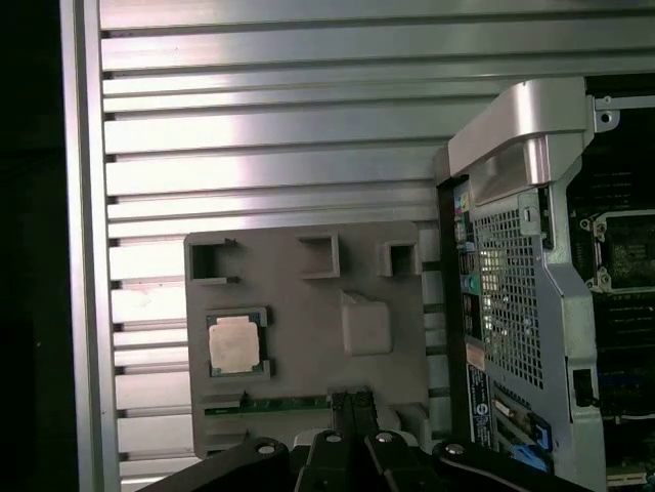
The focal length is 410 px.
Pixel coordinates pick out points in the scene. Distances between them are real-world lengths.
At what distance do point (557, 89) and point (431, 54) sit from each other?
0.668ft

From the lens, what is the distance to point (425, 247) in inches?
15.20

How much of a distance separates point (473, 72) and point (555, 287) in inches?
10.21

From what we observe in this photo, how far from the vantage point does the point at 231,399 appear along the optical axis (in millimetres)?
354

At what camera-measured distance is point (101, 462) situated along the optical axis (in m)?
0.38

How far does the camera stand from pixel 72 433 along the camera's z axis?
3.865ft

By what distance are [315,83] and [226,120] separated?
92 mm

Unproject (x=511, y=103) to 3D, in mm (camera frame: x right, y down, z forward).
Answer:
(105, -83, 227)

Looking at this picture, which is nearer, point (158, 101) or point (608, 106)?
point (608, 106)

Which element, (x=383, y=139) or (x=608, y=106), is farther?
(x=383, y=139)

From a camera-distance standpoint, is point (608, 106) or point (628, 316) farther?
point (628, 316)

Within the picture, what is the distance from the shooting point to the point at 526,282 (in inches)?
9.93

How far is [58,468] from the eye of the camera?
3.857 feet

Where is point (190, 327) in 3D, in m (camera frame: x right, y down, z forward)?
(-0.123, 0.071, 0.372)

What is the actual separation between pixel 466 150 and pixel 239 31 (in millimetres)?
249

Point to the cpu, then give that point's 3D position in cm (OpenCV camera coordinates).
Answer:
(233,343), at (-8.1, 8.2, 35.8)

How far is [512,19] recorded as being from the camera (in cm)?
39.5

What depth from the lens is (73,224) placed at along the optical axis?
378mm
